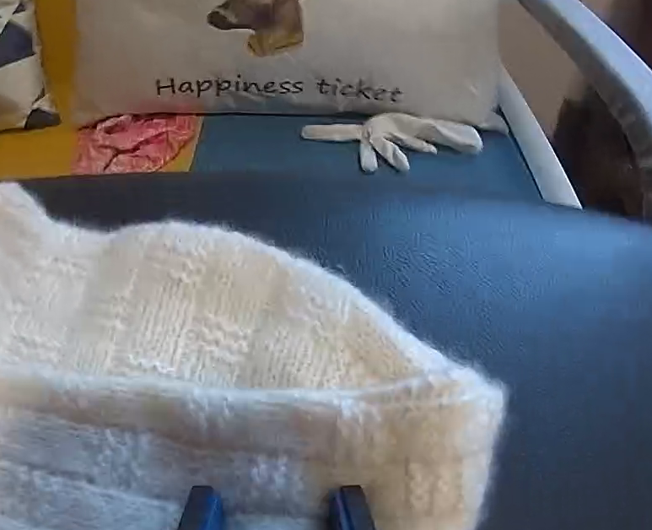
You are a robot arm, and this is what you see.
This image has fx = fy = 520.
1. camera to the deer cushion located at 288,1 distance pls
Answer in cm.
49.7 centimetres.
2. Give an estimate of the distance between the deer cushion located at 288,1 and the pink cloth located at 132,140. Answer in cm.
23.2 centimetres.
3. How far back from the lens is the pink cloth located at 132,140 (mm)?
551 millimetres.
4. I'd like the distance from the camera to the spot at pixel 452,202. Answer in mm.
208 millimetres.
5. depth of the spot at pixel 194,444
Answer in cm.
11.2 centimetres.
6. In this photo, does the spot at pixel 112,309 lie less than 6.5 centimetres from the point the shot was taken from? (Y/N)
N.
